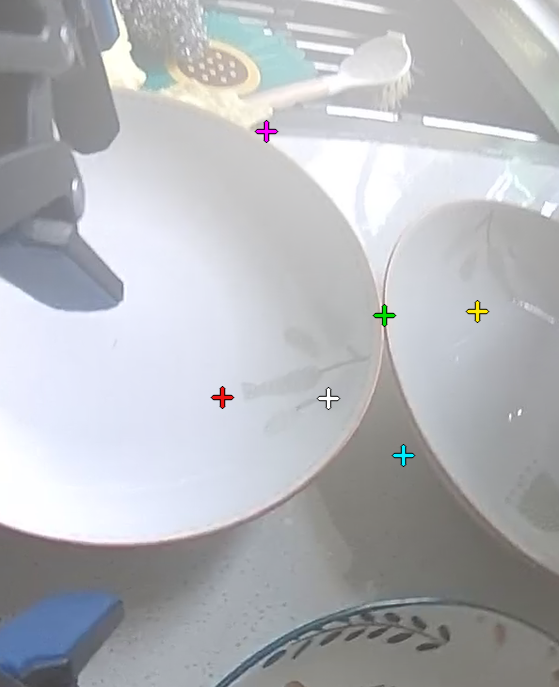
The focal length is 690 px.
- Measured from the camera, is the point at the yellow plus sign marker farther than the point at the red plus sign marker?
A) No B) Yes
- B
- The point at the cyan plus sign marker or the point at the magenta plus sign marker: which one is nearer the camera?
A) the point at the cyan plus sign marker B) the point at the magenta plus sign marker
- A
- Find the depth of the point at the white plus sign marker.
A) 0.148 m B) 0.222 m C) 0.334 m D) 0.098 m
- B
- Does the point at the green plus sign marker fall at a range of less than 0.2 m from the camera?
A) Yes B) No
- B
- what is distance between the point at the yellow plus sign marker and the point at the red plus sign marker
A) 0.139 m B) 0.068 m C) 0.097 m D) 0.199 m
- A
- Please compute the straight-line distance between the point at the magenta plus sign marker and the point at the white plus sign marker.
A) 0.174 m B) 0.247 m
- A
